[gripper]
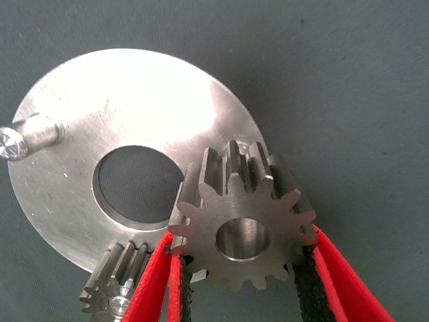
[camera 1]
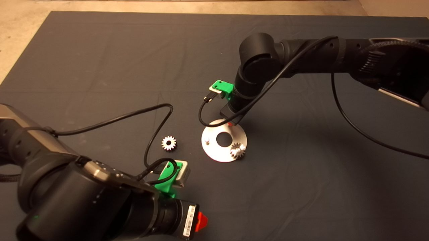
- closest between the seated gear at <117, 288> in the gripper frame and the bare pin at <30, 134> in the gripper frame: The bare pin
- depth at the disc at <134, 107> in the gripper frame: 4.6 inches
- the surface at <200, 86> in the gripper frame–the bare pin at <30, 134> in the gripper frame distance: 2.9 inches
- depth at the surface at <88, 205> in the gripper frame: 5.4 inches
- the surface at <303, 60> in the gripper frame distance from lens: 4.5 inches
